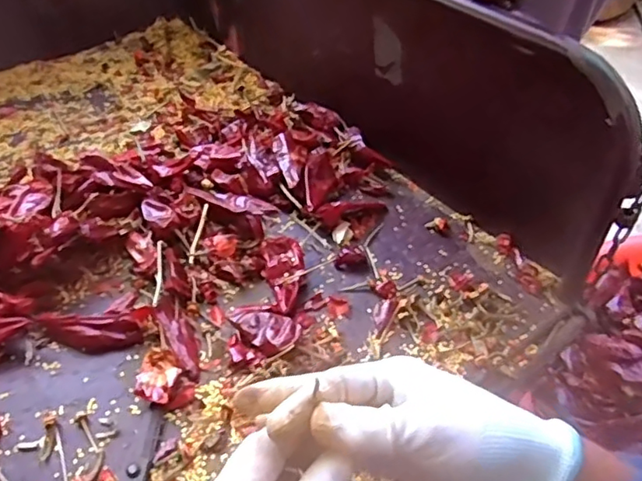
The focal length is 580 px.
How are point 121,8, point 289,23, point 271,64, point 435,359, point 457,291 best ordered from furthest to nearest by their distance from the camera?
point 121,8
point 271,64
point 289,23
point 457,291
point 435,359

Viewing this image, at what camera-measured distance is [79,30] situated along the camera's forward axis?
3.006 feet

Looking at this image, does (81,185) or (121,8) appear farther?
(121,8)

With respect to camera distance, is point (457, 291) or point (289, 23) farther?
point (289, 23)

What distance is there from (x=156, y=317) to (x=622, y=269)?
2.269 feet

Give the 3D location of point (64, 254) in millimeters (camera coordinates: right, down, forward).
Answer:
(-254, 14, 562)

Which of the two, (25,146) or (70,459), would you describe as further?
(25,146)

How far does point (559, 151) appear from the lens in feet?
1.61

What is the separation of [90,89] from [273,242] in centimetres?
44.1

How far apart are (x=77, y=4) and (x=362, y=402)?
2.788ft

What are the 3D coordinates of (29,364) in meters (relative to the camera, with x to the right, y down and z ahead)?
(-0.262, 0.112, 0.506)

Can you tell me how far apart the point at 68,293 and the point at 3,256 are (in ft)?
0.23

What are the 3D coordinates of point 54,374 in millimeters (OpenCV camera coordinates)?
(-238, 119, 500)

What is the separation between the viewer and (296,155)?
64.4 centimetres

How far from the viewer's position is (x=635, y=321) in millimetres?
804

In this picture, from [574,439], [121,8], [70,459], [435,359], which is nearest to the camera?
[574,439]

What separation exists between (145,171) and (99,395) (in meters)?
0.26

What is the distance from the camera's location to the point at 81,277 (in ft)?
1.87

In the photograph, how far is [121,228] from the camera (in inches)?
23.02

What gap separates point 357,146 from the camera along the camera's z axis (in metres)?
0.67

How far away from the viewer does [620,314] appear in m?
0.80

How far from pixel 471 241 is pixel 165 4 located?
0.66 meters

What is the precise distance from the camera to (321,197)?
62.2 cm
